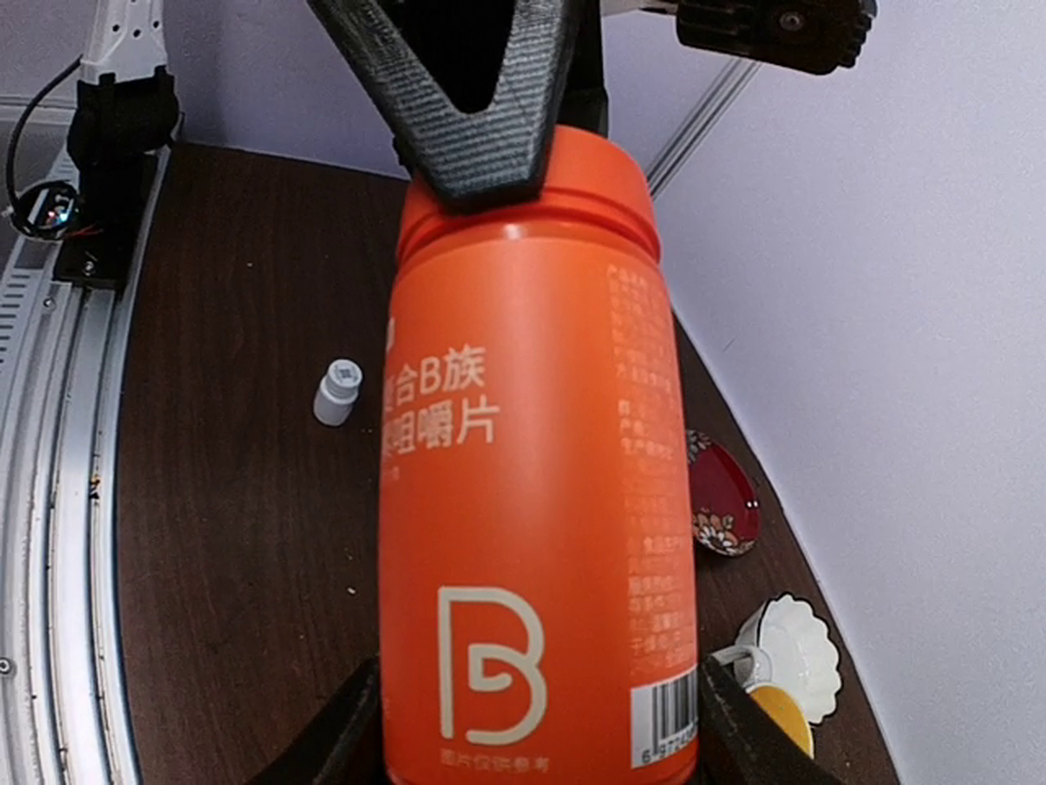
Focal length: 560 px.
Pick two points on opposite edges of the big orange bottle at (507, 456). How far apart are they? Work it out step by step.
True span ≈ 4.6 cm
Opposite edges: (383, 456), (683, 456)
Span in the image = 683 − 383 = 300 px
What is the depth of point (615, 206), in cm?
8.7
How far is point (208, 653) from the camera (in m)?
0.264
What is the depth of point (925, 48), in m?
0.499
